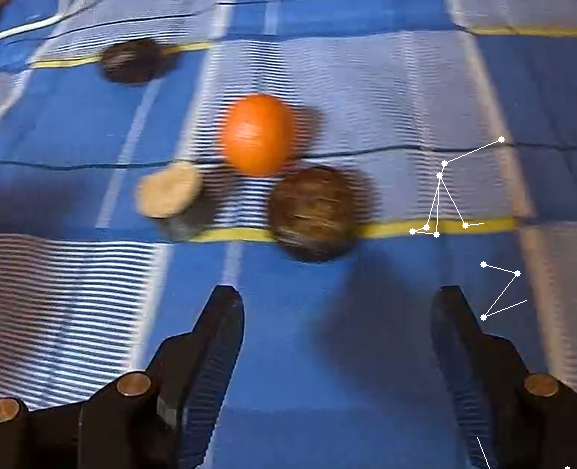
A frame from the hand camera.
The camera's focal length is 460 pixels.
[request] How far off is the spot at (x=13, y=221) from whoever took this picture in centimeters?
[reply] 24.2
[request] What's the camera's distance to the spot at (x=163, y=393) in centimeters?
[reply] 8.0
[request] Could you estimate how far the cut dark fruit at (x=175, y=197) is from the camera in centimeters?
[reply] 20.5
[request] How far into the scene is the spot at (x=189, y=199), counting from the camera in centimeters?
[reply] 20.3
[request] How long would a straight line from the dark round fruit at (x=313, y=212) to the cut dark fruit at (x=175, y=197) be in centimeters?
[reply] 6.4
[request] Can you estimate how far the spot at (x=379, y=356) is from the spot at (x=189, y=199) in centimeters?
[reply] 10.6
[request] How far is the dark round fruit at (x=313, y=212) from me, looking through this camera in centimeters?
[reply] 19.0
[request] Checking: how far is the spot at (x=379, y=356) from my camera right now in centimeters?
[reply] 17.3
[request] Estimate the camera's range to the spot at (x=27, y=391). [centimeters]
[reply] 18.3
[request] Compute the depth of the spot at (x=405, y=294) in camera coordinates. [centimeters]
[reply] 18.5
